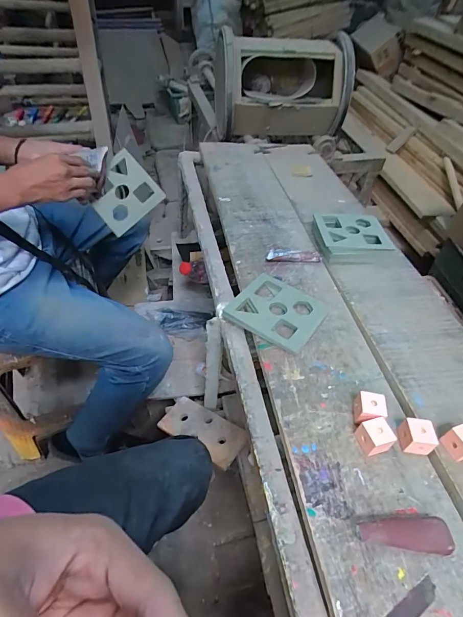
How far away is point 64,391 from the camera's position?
1.25 metres

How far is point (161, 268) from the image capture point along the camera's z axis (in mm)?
1572

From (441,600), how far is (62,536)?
0.38 m

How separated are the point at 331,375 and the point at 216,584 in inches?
26.46

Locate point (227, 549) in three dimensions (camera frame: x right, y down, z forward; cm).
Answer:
(-1.0, 60.1, 90.7)

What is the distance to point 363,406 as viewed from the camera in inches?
18.11

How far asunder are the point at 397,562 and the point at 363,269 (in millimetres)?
479

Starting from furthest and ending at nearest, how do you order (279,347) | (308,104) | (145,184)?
(308,104)
(145,184)
(279,347)

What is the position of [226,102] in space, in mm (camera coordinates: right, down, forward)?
(-16, -664, 1171)

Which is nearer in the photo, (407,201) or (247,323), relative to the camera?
(247,323)

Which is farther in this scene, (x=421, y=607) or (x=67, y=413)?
(x=67, y=413)

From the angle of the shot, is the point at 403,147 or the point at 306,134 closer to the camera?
the point at 306,134

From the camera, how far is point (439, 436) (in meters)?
0.46

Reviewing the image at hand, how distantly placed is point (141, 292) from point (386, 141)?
1.58 metres

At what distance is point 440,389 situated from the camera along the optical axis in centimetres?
52.3

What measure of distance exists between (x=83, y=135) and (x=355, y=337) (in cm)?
97.9

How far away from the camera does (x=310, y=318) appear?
1.957 feet

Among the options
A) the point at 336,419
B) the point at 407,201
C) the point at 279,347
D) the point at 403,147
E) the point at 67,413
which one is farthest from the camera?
the point at 403,147

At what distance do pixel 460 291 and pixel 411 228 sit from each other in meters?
0.45

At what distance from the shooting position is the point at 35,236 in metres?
0.74

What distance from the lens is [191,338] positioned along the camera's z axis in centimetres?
96.5

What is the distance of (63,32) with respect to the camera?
1.13 metres

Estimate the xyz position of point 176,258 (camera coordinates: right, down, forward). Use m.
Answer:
(-0.188, -0.169, 1.234)
